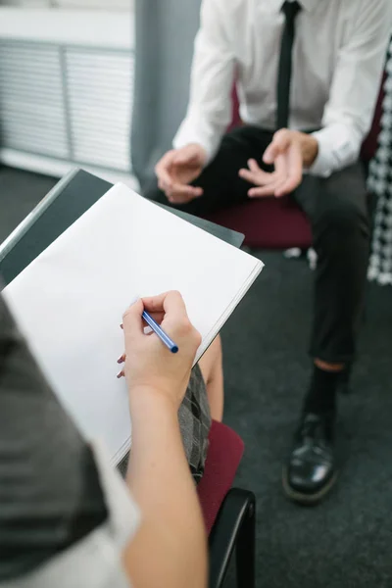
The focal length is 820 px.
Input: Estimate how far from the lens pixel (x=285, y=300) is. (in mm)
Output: 2564mm
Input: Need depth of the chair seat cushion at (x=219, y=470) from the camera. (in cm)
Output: 134.4cm
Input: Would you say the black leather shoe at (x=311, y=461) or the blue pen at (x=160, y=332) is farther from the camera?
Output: the black leather shoe
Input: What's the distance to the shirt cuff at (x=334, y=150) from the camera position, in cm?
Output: 189.1cm
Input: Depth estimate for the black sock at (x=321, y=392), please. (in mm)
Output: 1905mm
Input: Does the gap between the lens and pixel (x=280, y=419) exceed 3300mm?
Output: no
